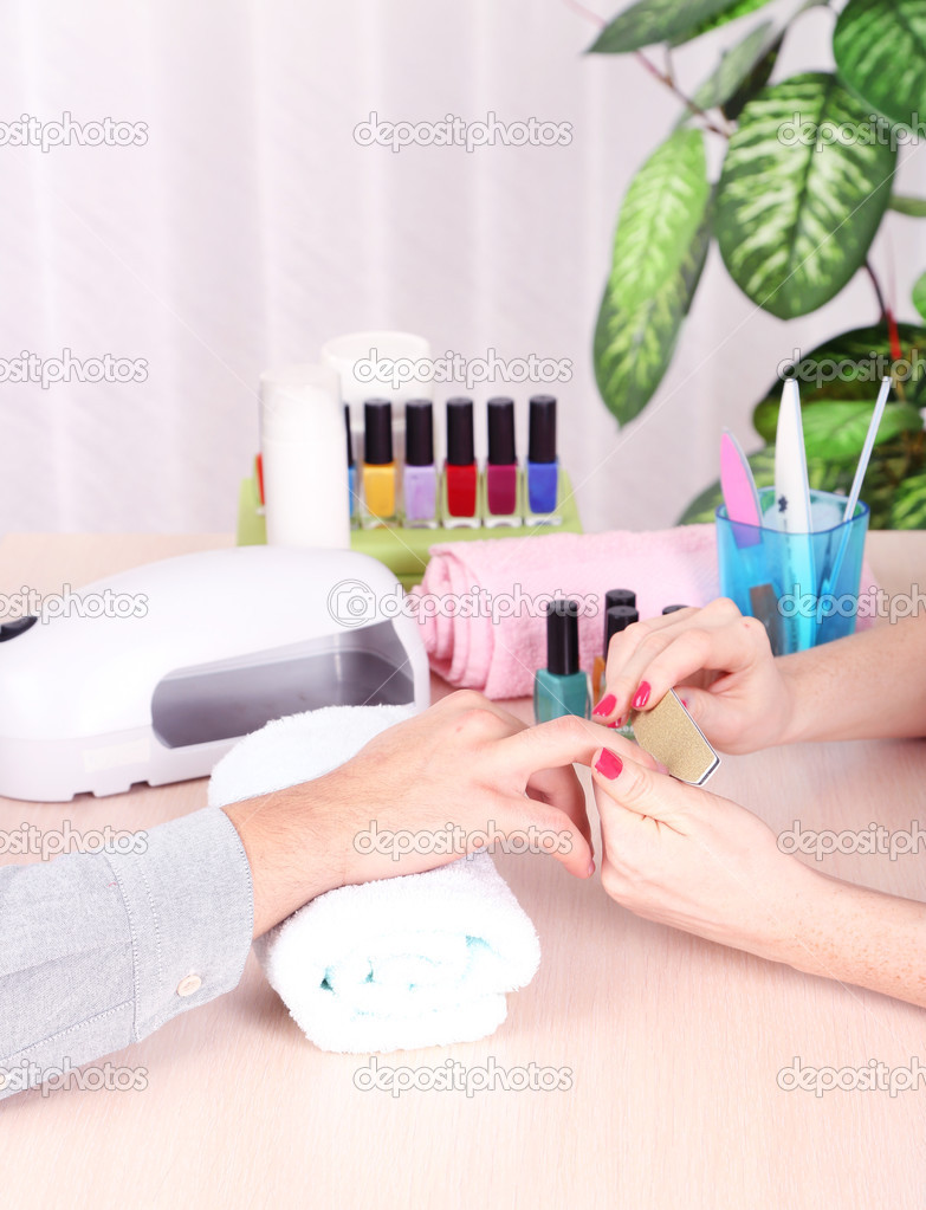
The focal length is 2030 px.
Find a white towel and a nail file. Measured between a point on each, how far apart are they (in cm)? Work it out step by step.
White towel: at (381, 924), depth ≈ 90.0 cm
Nail file: at (794, 510), depth ≈ 112.7 cm
Gap in the image plane ≈ 29.4 cm
Depth gap = 112.7 − 90.0 = 22.7 cm
Distance = √(gap in the image plane² + depth gap²) = √(29.4² + 22.7²) = 37.1 cm
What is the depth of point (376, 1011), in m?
0.90
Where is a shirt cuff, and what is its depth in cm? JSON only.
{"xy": [185, 913], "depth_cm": 90.2}
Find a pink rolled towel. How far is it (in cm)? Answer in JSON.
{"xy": [538, 569], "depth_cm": 118.0}
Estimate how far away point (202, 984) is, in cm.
90.4
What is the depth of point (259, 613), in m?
1.08
